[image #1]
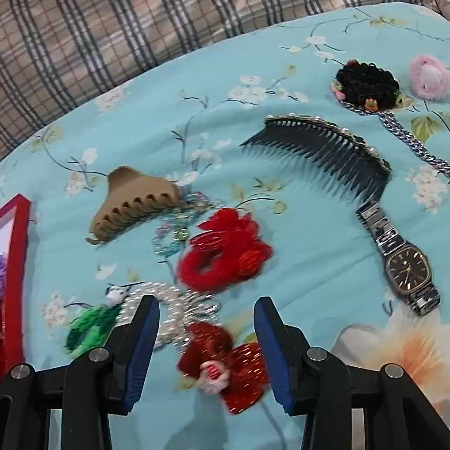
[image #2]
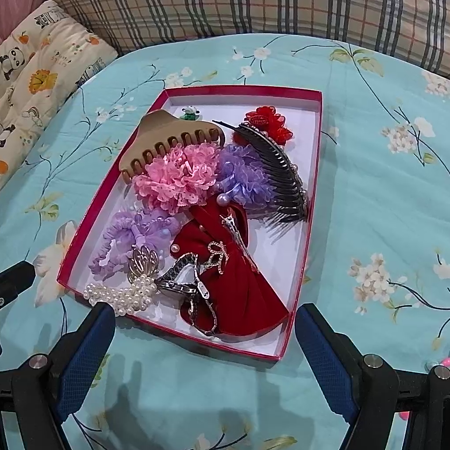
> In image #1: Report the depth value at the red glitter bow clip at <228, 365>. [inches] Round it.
about 6 inches
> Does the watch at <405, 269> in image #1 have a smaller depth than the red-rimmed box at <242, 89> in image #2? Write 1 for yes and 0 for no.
1
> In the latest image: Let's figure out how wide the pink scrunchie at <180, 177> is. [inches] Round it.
about 3 inches
